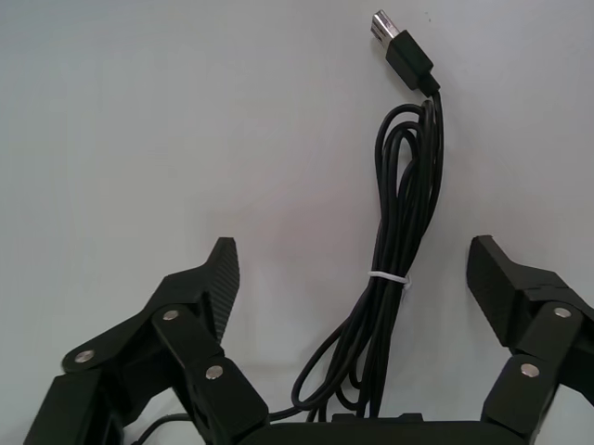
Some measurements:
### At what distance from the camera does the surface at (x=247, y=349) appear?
Roughly 186 millimetres

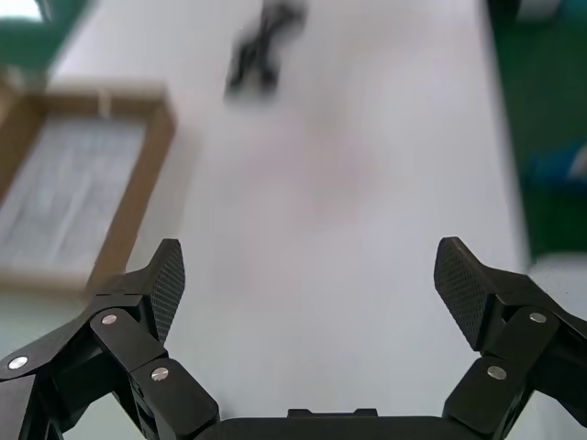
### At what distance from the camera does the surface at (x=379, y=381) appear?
Roughly 340 millimetres

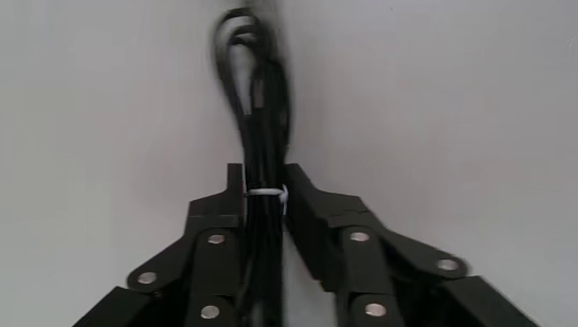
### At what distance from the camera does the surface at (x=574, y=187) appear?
Roughly 164 millimetres

